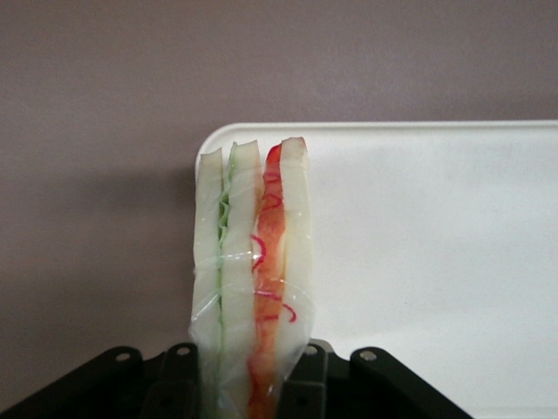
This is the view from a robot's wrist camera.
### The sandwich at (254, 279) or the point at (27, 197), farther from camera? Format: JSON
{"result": "point at (27, 197)"}

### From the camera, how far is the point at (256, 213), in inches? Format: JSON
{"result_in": 5.7}

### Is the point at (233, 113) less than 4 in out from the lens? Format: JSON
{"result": false}

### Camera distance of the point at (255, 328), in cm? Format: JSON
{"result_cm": 11.7}

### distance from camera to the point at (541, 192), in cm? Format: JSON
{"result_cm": 25.7}

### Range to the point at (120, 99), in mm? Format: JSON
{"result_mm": 244}

